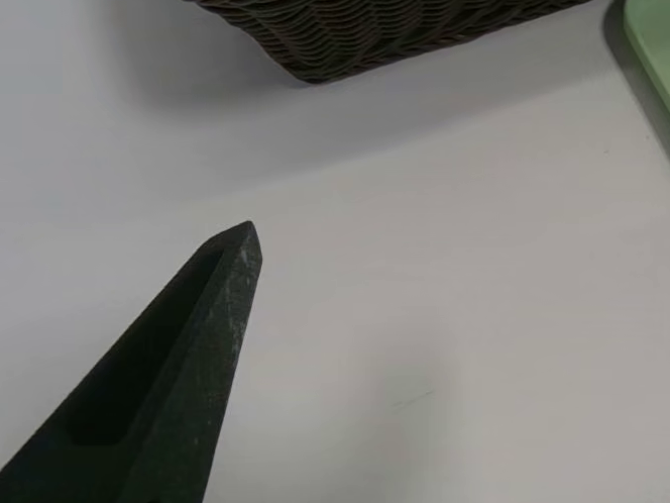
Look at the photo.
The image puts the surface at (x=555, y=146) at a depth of 294 millimeters.
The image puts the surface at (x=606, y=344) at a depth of 248 millimeters.
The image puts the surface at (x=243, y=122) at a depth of 340 millimeters.
